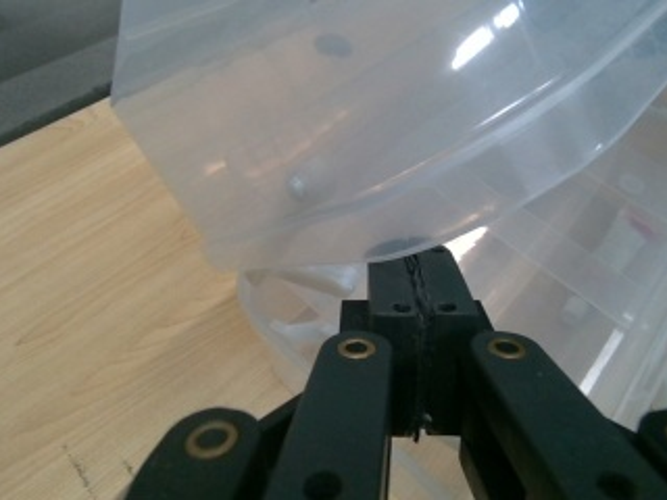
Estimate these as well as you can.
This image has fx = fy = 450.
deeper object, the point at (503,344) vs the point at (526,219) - The point at (526,219).
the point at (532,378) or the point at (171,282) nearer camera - The point at (532,378).
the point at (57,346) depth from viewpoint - 308mm.
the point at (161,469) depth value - 53mm.
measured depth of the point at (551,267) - 353mm.
